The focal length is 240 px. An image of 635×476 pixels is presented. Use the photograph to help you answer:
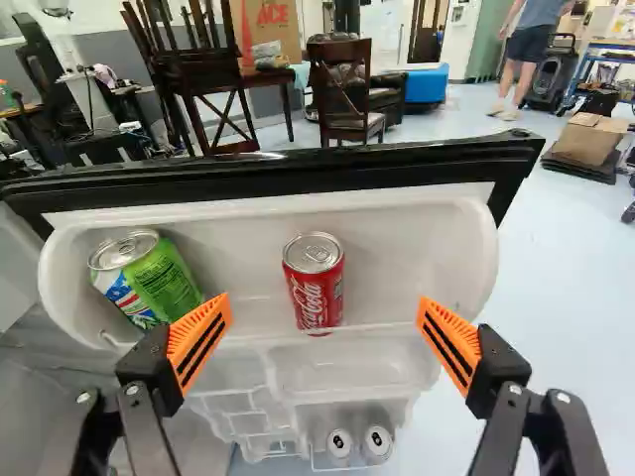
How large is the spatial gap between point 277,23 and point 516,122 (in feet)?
9.674

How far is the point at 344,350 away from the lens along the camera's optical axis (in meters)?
0.383

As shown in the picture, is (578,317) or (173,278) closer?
(173,278)

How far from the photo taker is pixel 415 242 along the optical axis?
25.0 centimetres

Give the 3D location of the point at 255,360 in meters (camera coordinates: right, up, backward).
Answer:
(-0.091, -0.144, -0.300)

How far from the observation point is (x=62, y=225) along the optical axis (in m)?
0.204

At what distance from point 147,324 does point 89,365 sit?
0.366 meters

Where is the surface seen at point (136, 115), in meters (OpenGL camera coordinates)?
(-1.777, 1.226, -2.171)

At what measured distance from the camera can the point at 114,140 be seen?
3.956 ft

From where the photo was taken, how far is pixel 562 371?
0.803m

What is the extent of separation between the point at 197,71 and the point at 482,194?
193.5 cm

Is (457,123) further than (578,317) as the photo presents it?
Yes

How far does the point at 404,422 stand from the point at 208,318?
510mm

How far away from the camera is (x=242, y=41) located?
71.69 inches

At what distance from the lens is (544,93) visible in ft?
10.223

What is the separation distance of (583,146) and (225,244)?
284.9 cm

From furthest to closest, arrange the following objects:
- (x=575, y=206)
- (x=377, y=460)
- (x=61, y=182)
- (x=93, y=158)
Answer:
(x=575, y=206) → (x=93, y=158) → (x=377, y=460) → (x=61, y=182)

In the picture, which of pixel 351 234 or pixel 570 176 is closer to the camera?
pixel 351 234

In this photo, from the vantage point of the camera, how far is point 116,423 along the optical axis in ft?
0.252

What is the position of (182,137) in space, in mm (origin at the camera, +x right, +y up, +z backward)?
(-1390, 1052, -2255)

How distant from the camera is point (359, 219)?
0.228 m

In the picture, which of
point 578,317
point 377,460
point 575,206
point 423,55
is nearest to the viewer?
point 377,460

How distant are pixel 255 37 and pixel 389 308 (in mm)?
2433
